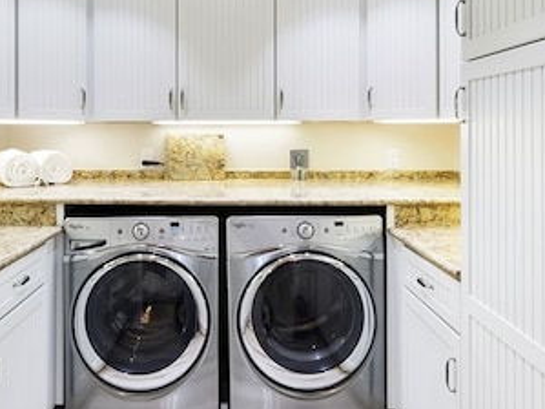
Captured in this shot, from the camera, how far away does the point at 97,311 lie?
8.08 feet

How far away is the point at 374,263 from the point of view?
2.55 meters

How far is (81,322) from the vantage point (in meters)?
2.44

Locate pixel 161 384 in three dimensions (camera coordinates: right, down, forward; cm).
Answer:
(-49, 77, 250)

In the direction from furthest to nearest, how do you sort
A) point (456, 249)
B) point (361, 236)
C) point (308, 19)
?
1. point (308, 19)
2. point (361, 236)
3. point (456, 249)

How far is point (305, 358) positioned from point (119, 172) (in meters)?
1.54

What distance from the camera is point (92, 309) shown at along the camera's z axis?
8.05ft

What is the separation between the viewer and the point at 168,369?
251cm

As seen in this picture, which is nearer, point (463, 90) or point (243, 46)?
point (463, 90)

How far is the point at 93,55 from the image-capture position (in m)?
2.94

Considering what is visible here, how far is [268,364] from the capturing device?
101 inches

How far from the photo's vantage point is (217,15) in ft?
9.73

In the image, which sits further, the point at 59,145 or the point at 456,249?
the point at 59,145

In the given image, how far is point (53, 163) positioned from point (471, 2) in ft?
7.60

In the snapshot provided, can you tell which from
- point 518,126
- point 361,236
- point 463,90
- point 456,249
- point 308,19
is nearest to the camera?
point 518,126

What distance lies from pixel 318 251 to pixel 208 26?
1.37m

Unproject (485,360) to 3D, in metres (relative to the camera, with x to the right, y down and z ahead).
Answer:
(0.57, 0.41, 1.66)

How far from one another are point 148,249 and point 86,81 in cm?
111

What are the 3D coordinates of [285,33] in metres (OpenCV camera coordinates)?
(0.07, -0.94, 3.00)

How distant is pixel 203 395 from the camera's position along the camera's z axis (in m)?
2.56

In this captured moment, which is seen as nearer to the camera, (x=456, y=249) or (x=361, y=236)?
(x=456, y=249)

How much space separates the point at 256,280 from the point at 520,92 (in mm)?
1450

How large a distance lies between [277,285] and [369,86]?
1.21 metres
